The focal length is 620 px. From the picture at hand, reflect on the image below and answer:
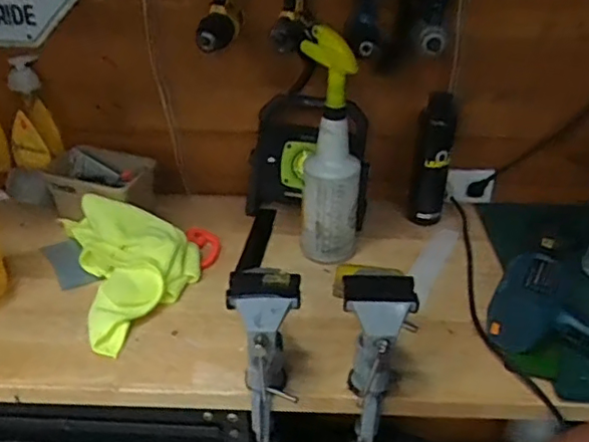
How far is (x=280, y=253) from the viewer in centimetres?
97.4

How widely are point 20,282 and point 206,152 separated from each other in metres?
0.40

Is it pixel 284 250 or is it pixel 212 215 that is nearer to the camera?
pixel 284 250

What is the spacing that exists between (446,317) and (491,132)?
34.4 centimetres

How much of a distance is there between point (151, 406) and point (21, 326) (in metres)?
0.23

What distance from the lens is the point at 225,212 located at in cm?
106.9

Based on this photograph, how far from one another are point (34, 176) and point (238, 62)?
42.0 cm

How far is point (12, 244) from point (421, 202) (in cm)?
67.5

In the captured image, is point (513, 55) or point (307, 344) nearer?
point (307, 344)

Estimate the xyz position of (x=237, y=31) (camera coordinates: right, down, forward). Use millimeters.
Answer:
(-88, -291, 949)

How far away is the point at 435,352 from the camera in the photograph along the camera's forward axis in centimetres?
78.9

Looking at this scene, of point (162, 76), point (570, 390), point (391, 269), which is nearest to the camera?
point (570, 390)

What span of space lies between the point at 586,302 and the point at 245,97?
59.5 centimetres

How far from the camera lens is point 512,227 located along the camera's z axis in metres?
1.00

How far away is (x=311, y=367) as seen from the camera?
0.77 metres

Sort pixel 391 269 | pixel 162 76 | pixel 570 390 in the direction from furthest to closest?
pixel 162 76, pixel 391 269, pixel 570 390

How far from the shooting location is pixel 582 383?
0.74 m

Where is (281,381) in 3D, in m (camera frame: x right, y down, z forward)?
(-0.015, 0.189, 0.728)

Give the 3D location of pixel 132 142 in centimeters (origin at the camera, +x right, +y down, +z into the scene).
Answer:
(-29.6, -14.4, 113.2)

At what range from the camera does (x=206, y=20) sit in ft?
2.96

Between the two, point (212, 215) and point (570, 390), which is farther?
point (212, 215)

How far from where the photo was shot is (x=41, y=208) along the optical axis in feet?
3.49

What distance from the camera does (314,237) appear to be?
0.92 metres
